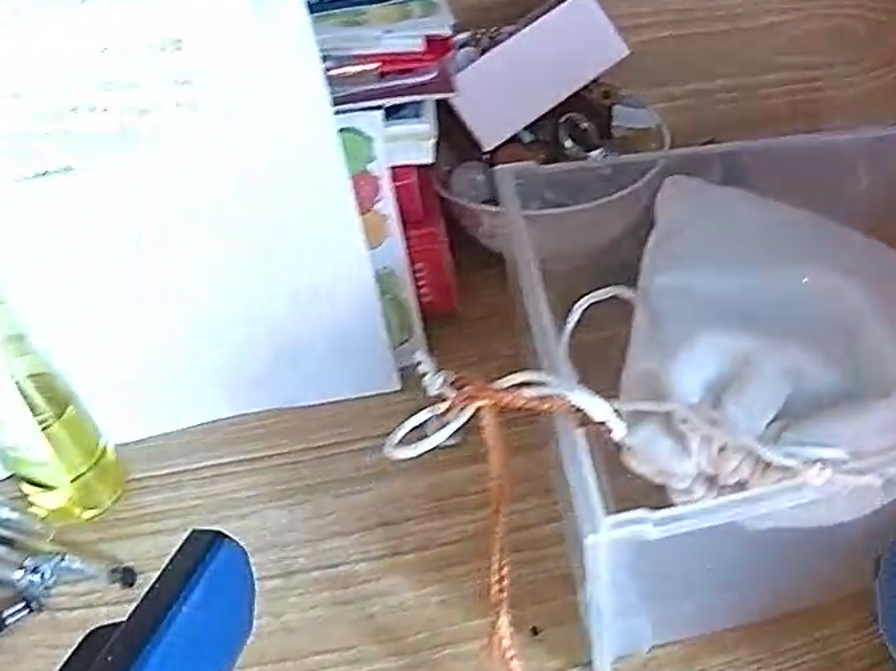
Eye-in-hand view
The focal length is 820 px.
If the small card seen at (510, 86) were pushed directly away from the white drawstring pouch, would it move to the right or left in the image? left
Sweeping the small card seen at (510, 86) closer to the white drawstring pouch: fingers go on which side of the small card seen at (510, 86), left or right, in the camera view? left
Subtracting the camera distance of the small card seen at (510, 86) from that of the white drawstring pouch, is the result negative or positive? negative
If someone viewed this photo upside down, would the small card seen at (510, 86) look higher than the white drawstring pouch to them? no
